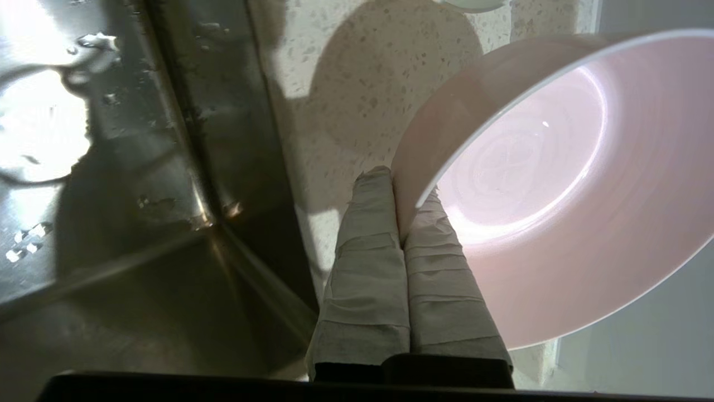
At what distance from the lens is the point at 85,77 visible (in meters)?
0.305

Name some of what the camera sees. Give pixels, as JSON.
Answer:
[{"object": "whitish-mint bowl", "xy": [471, 5]}, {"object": "pale pink bowl", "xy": [530, 168]}, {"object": "speckled counter", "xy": [357, 84]}, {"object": "steel sink", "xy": [112, 196]}]

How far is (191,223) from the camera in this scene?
384 mm
